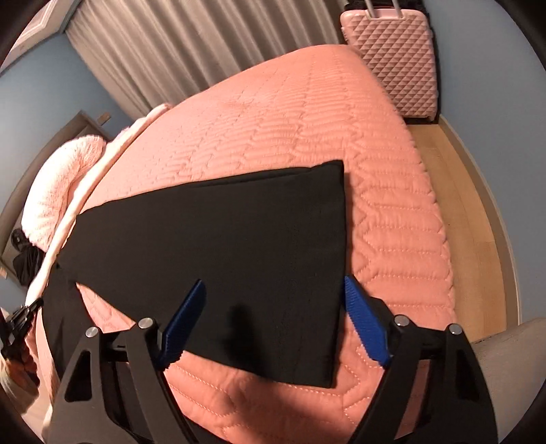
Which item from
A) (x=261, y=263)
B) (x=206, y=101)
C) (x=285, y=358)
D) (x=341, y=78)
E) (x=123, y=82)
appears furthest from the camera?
(x=123, y=82)

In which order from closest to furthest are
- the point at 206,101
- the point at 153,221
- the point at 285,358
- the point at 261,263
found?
the point at 285,358
the point at 261,263
the point at 153,221
the point at 206,101

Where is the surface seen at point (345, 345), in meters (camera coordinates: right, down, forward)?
(0.040, 0.067, 0.098)

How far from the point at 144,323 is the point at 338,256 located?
112 millimetres

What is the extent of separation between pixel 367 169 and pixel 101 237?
44.8 cm

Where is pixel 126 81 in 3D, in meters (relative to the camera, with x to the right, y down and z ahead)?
(-1.406, -1.364, 1.318)

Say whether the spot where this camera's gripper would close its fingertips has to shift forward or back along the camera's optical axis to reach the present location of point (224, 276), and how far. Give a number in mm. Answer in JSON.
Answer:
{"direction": "forward", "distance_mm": 25}

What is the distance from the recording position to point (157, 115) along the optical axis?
1.089 m

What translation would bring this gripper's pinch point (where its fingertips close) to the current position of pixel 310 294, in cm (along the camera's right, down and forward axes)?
(2.2, 0.6, -0.9)

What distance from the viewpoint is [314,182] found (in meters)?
0.172

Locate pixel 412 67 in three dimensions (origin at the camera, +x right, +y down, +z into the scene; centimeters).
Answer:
(64.7, -72.2, 61.1)

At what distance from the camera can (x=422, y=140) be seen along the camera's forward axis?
0.818 meters

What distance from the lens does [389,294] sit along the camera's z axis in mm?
109

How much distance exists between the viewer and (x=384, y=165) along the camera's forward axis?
16.6 centimetres

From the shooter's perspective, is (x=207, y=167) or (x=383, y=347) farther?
(x=207, y=167)

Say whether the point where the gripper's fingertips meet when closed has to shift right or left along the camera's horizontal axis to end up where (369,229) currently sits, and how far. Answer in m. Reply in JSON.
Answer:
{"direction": "right", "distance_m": 0.067}

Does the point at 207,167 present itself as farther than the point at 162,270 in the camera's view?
Yes

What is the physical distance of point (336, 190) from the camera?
159 millimetres

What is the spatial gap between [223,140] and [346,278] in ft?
0.955

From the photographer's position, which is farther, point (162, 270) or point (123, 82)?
point (123, 82)

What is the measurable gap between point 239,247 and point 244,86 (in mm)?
578

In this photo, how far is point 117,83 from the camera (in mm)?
1369

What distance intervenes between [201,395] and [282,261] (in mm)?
116

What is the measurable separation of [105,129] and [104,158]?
1.260 meters

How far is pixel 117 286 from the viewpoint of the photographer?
8.12 inches

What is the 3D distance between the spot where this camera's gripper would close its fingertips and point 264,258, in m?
0.025

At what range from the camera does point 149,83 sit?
137.0 cm
